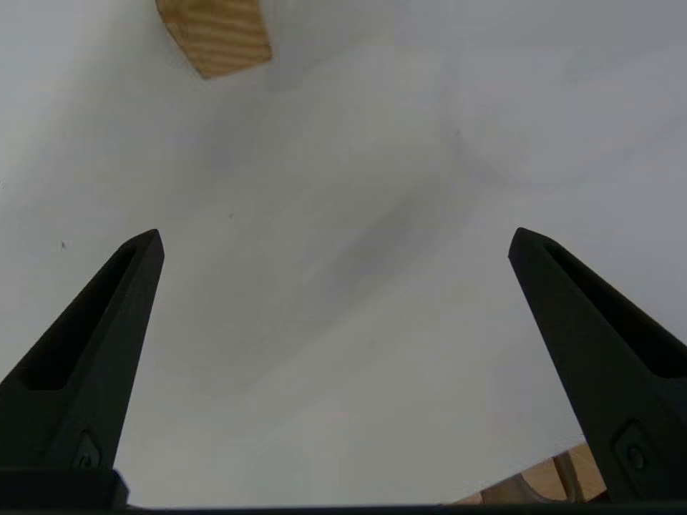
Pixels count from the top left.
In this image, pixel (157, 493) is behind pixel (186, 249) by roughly 5 inches.
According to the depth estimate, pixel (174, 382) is 10 inches from the camera.
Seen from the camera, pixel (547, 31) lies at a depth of 6 inches.
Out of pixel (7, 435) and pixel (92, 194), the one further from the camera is pixel (92, 194).
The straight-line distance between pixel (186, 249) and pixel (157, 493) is 9 inches.
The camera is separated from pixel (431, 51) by 6 inches.
